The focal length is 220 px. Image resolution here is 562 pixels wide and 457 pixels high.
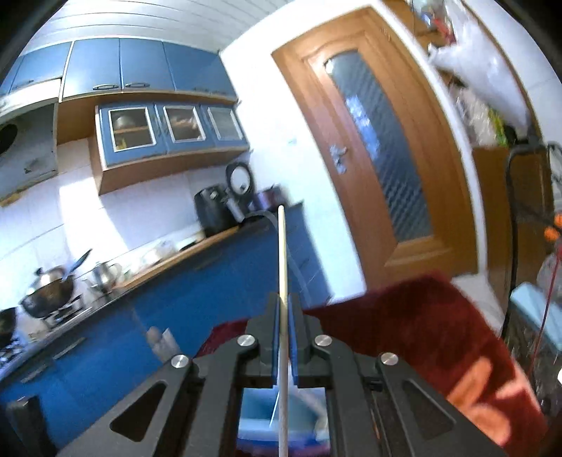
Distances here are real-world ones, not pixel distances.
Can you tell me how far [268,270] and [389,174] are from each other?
0.903m

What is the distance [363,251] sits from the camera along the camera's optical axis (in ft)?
4.524

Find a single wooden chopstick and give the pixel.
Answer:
(281, 253)

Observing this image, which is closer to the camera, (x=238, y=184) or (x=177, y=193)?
(x=177, y=193)

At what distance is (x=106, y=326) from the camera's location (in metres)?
0.475

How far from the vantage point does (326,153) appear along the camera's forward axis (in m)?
1.267

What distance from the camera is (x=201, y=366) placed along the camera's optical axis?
66 millimetres

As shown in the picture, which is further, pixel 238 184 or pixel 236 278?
pixel 238 184

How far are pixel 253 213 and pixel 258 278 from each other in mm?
454

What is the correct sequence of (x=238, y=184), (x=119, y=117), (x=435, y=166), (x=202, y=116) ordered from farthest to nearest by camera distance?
(x=238, y=184) → (x=202, y=116) → (x=435, y=166) → (x=119, y=117)

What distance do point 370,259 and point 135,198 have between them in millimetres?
1563

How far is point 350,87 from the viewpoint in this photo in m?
1.018

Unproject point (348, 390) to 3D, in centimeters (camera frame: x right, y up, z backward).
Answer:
(2.1, -4.5, -5.3)

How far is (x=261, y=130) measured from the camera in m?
1.449

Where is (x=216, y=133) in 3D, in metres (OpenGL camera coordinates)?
(-0.441, 0.755, -1.280)

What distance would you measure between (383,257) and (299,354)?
4.644 ft

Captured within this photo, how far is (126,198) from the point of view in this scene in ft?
3.368

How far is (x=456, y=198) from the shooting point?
94.2 cm
